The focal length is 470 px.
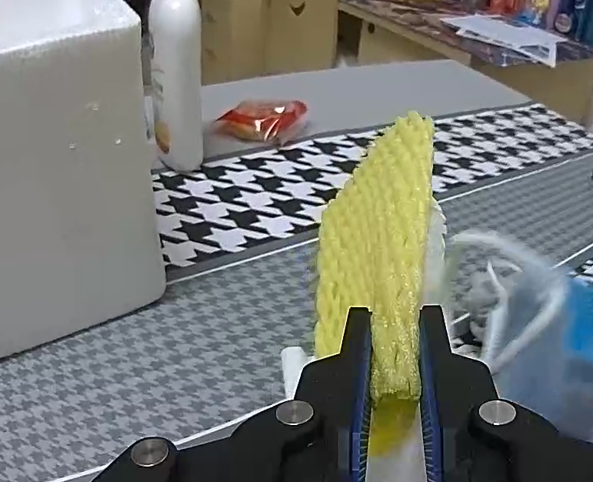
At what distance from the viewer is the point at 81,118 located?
186 mm

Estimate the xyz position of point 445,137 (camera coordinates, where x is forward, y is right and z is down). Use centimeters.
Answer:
(46.1, 15.2, -10.6)

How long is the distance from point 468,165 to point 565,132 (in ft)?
0.639

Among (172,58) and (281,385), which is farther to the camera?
(172,58)

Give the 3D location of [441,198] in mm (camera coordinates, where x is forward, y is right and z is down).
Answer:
(374, 118, -34)

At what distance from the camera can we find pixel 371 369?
11.1 centimetres

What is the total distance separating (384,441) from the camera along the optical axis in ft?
0.403

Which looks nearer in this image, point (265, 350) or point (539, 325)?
point (539, 325)

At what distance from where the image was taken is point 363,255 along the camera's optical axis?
0.132 metres

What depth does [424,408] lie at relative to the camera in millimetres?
86

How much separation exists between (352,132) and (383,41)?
61.3 centimetres

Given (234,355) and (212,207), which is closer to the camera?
(234,355)

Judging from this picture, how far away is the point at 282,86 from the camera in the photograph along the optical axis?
53.8cm

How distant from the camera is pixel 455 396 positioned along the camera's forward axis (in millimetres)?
84

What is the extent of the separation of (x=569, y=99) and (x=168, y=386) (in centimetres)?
113.2

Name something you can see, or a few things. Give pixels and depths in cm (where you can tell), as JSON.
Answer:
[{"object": "houndstooth table", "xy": [5, 394]}, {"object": "red packet", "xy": [263, 118], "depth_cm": 42.1}, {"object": "white pump bottle", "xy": [174, 63], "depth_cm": 32.7}, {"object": "yellow foam net", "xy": [378, 232]}]

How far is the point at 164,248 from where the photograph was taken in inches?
12.38
